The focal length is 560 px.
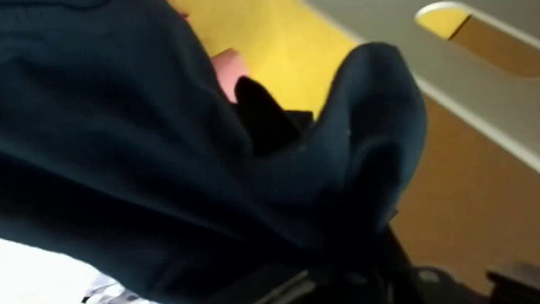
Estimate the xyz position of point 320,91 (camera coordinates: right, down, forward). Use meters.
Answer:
(0.042, -0.050, 0.475)

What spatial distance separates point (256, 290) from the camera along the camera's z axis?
0.381 feet

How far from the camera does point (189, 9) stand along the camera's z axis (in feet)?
1.296

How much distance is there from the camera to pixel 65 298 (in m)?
0.361

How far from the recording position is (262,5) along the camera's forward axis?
0.414 meters

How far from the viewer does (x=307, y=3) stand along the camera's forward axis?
0.407m

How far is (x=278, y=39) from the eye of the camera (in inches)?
17.07

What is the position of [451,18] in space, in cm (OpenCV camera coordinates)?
(15.5, -11.4, 49.6)

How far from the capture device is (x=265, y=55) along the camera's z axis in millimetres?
437

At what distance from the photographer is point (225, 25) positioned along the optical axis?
0.412 metres

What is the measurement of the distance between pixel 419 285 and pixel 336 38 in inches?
13.83

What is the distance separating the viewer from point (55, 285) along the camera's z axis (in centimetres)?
35.9

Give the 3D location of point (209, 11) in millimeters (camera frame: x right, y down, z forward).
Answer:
(-42, -97, 401)
